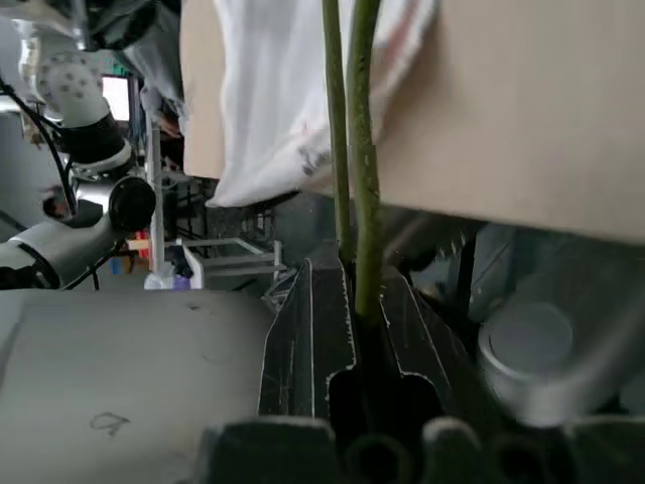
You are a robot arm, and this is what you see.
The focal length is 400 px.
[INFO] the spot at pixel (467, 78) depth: 6 inches
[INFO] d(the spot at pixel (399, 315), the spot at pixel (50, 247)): 17 inches
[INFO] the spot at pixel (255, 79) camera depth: 14 inches
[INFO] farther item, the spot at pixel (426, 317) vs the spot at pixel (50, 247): The spot at pixel (50, 247)
